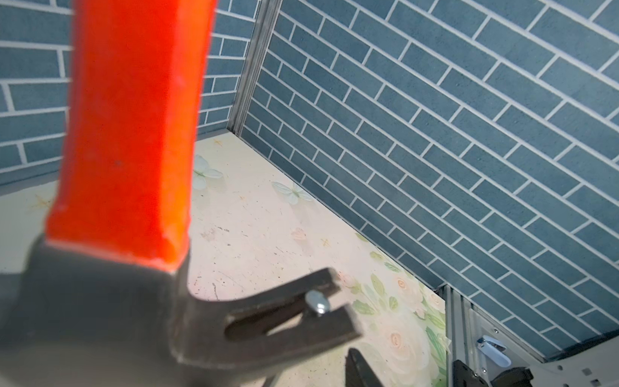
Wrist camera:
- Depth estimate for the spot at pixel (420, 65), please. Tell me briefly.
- It's 53 cm away.
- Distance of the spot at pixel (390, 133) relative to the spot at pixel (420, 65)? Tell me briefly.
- ~13 cm
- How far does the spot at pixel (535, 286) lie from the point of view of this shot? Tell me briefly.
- 60 cm from the camera.
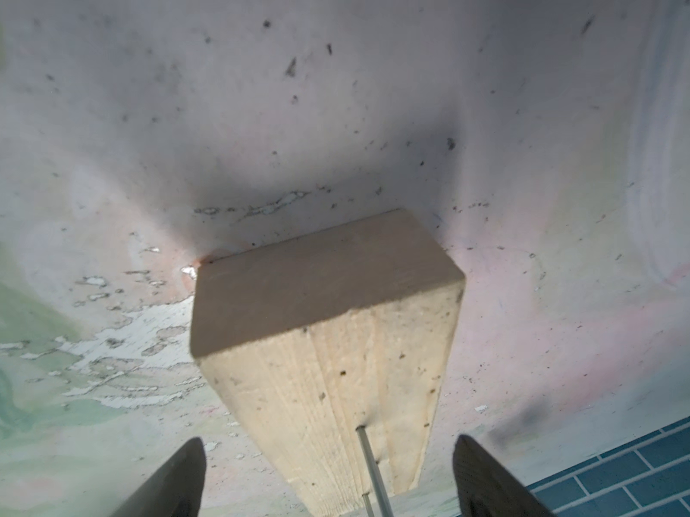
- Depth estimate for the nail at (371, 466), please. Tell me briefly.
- It's 12 cm away.
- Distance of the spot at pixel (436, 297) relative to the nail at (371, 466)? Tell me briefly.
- ~9 cm
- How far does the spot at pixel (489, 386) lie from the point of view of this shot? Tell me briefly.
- 24 cm from the camera.
